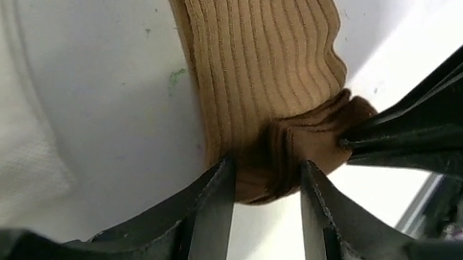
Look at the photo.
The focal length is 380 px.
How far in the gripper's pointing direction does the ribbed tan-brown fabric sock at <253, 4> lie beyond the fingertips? 0.044 meters
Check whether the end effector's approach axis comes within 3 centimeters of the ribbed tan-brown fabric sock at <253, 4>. no
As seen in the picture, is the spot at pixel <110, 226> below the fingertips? yes
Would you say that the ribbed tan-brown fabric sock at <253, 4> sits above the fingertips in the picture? yes
